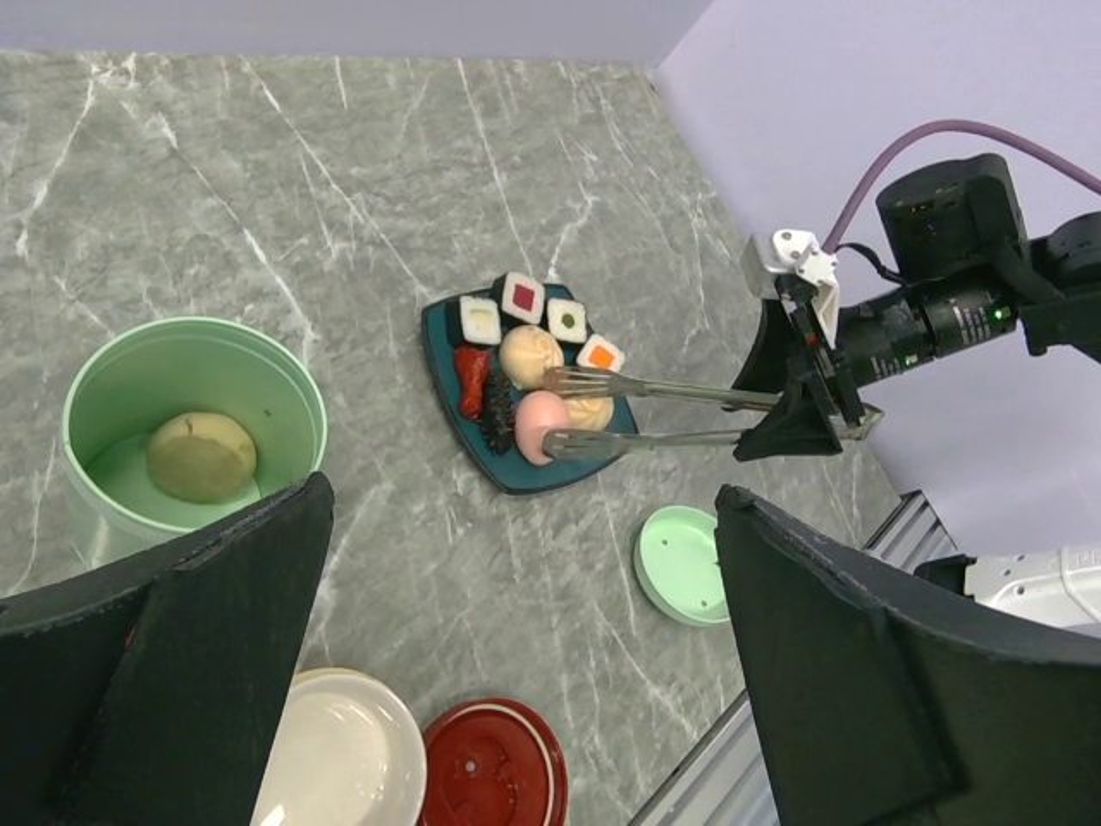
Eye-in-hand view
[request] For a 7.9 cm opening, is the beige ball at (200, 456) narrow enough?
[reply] Yes
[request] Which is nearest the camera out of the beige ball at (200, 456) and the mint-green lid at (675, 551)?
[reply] The beige ball
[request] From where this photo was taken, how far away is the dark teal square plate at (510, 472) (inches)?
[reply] 21 in
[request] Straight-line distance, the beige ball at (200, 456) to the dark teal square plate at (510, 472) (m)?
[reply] 0.23 m
